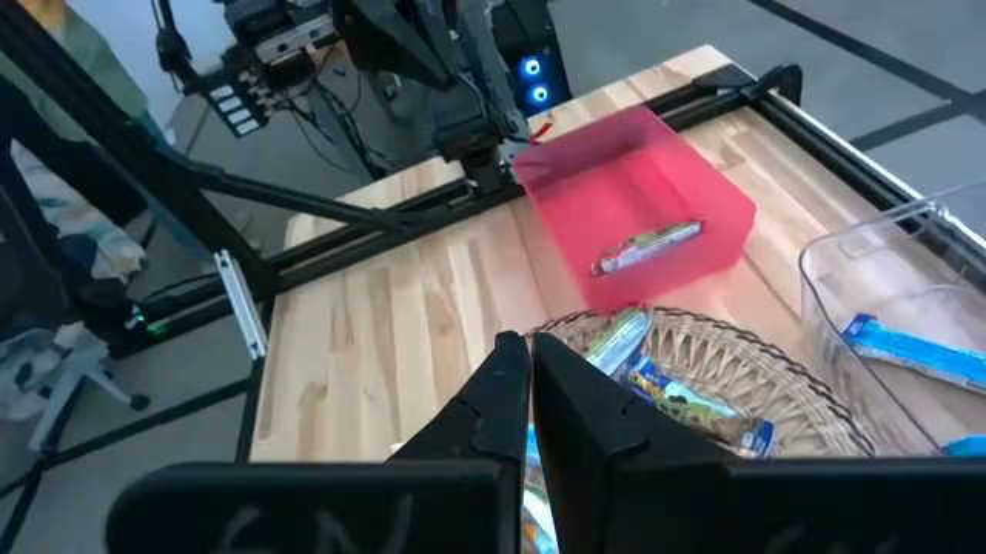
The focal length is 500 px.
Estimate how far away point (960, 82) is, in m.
1.690
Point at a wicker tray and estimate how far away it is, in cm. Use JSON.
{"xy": [734, 368], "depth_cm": 44.2}
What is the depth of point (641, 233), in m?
0.587
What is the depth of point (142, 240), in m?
3.039
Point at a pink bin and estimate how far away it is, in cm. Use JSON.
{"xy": [618, 182], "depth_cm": 65.9}
